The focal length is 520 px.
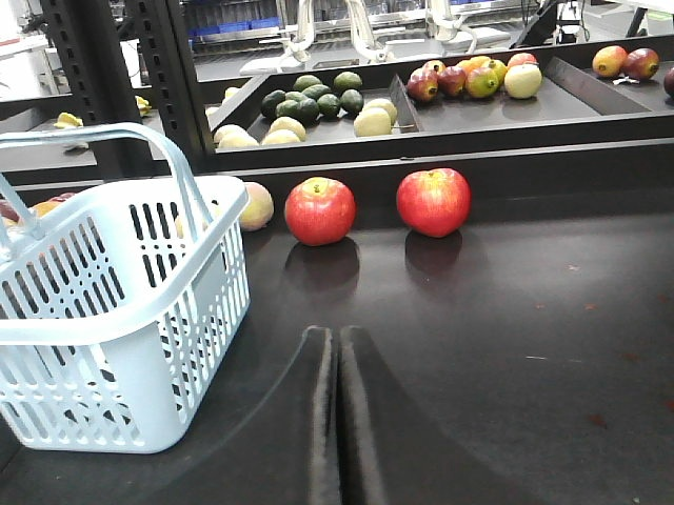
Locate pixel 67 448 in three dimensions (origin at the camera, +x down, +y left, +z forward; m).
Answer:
(0.175, 0.220, 0.438)

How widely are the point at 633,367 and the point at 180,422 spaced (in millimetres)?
387

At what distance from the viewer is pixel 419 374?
479mm

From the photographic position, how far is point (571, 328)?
1.669 ft

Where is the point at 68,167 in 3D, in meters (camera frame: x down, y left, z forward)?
(-0.131, 0.493, 0.981)

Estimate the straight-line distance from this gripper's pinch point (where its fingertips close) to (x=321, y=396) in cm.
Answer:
3.4

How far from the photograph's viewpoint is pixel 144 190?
0.583 m

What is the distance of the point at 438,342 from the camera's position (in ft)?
1.689

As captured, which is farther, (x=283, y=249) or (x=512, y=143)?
(x=512, y=143)

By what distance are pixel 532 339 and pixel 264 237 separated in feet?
1.339

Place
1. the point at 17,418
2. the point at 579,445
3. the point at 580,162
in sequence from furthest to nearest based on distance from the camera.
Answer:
the point at 580,162 > the point at 17,418 > the point at 579,445

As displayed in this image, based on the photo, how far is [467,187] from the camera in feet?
2.261

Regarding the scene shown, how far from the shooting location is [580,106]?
3.817 ft

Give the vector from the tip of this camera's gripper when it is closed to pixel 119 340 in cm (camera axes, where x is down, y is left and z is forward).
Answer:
(4.0, 14.7, 24.1)

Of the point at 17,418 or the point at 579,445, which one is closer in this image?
the point at 579,445

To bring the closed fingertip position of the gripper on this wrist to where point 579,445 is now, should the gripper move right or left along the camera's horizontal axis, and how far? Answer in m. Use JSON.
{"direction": "right", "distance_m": 0.183}

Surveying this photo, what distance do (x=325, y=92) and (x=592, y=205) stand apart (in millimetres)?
841

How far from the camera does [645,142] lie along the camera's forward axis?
736mm

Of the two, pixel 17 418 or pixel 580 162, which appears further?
pixel 580 162

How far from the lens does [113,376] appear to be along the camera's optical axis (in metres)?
0.393

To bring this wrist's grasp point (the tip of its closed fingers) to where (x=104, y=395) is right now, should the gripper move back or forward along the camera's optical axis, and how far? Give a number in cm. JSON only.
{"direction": "forward", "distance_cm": 27.3}

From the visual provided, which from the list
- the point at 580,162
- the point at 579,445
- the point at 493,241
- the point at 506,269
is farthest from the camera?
the point at 580,162

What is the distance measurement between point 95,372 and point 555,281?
0.467m

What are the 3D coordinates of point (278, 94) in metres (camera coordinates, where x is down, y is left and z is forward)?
(-0.365, 0.140, 1.325)

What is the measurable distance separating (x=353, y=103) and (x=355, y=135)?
0.867ft

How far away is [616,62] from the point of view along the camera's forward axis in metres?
1.300

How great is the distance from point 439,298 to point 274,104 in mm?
886
